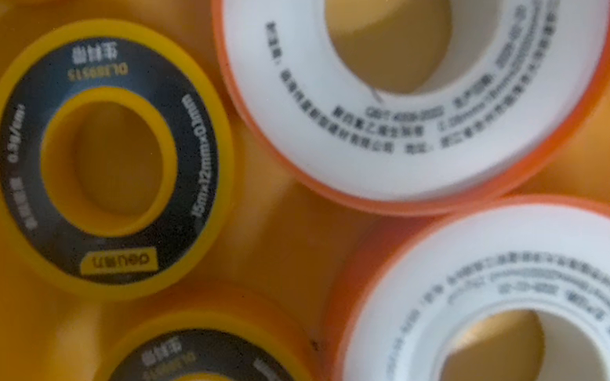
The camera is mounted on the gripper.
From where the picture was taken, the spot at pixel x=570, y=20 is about 0.102 metres away.
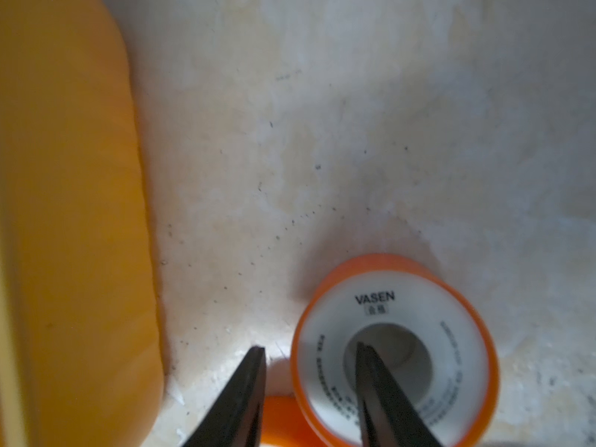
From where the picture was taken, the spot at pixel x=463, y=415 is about 0.083 metres away.
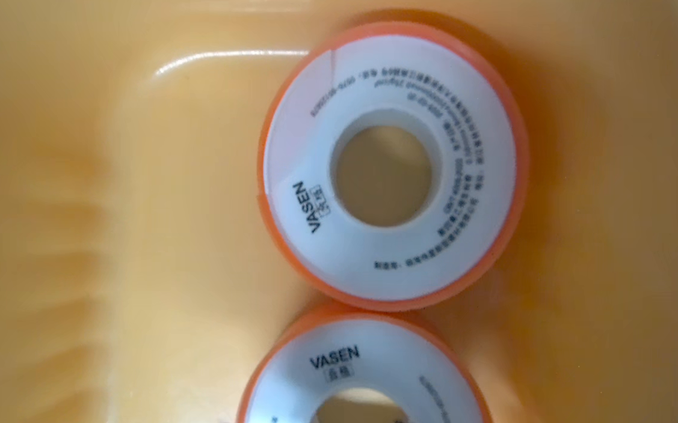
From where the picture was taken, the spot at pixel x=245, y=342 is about 0.137 metres away.
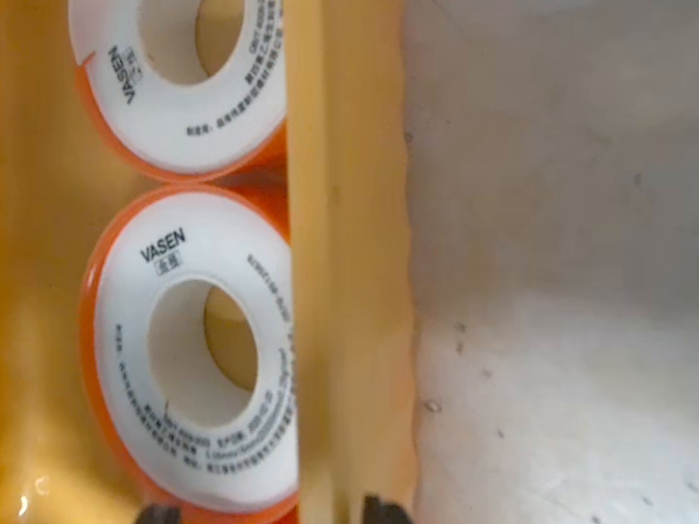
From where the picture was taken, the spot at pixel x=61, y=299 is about 0.192 metres away.
